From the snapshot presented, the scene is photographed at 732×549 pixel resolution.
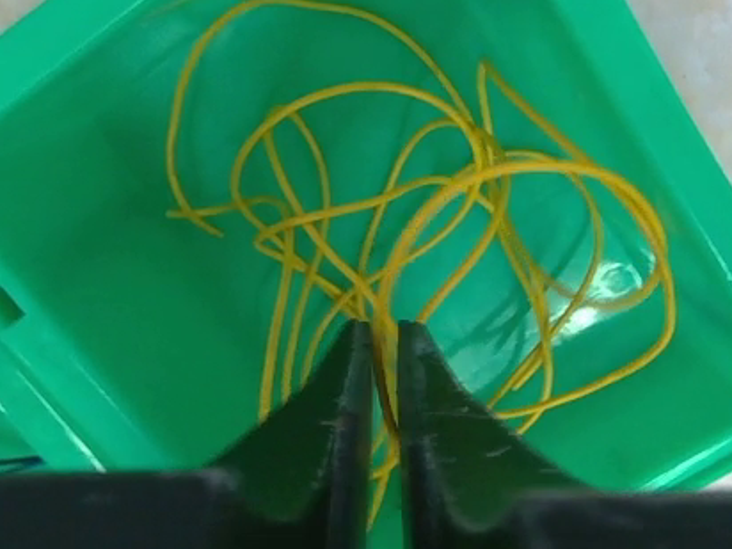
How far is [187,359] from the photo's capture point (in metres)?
0.170

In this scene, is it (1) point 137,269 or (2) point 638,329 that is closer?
(1) point 137,269

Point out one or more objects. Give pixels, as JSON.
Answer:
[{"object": "yellow wire", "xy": [562, 167]}]

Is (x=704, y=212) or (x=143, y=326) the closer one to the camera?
(x=704, y=212)

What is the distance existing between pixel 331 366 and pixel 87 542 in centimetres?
8.5

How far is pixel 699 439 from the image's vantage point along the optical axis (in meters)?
0.185

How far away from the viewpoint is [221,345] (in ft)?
0.626

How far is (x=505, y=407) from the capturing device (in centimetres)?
22.0

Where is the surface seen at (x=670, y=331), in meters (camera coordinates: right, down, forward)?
(0.081, 0.015, 0.201)

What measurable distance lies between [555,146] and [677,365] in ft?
0.215

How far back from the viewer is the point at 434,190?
20.5cm

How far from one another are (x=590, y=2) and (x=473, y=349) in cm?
11.8

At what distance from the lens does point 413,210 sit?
0.678 feet

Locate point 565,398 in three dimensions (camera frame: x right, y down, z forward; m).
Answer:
(0.055, 0.034, 0.212)

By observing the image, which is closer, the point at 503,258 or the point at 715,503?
the point at 715,503

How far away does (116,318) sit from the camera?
15.3cm

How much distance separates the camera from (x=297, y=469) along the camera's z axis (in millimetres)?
83

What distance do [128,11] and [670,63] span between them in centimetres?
14.3
